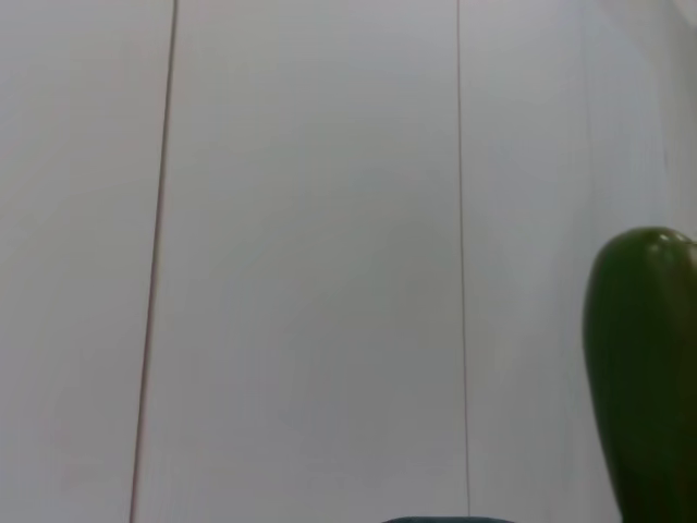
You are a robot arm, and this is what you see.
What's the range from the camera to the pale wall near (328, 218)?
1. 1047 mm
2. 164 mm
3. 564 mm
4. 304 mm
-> 3
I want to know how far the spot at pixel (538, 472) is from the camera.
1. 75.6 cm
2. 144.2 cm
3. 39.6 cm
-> 1
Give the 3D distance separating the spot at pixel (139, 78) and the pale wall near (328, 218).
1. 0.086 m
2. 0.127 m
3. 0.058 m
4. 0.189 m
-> 4
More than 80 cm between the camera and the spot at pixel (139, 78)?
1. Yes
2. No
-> 2
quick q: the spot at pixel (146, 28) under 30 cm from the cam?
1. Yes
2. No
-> 2
